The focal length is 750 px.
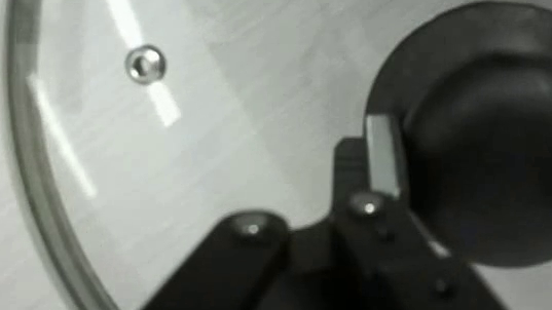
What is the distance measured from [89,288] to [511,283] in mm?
245

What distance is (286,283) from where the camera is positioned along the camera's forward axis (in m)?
0.117

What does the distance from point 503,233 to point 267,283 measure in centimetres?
6.7

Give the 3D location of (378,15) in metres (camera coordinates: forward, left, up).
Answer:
(0.366, -0.051, 0.069)

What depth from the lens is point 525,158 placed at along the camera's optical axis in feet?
0.493

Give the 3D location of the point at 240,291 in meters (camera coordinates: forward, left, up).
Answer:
(0.106, 0.005, -0.018)

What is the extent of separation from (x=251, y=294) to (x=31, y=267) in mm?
385

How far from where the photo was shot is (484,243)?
15.9 cm

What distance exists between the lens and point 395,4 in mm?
363

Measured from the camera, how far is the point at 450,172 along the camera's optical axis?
0.155 metres

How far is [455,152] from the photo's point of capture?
0.153 metres

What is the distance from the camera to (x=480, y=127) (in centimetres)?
15.1

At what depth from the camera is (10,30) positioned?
21.2cm

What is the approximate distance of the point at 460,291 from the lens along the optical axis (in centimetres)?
9.7

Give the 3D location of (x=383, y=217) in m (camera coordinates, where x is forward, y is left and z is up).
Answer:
(0.123, -0.018, -0.010)
